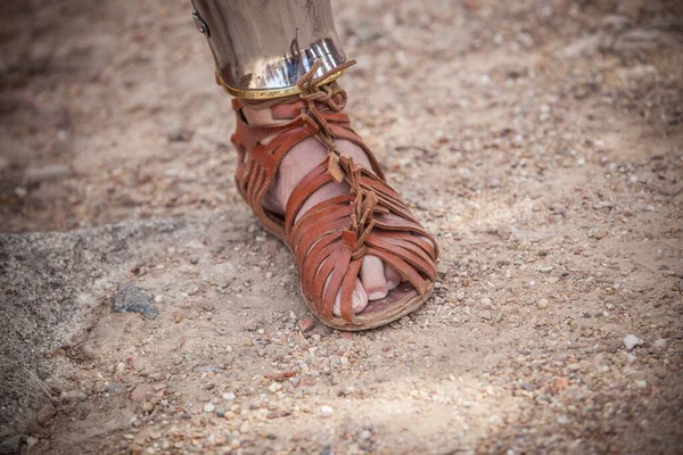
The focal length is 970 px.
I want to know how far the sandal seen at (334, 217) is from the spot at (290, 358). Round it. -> Looks like 11 cm.
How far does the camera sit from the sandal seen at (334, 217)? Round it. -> The depth is 74 cm.
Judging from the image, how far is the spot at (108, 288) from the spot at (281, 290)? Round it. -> My estimate is 14 cm.
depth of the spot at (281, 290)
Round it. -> Roughly 78 cm.
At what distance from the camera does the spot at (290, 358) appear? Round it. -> 72 cm from the camera.
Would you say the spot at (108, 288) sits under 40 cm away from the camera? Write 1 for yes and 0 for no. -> 0
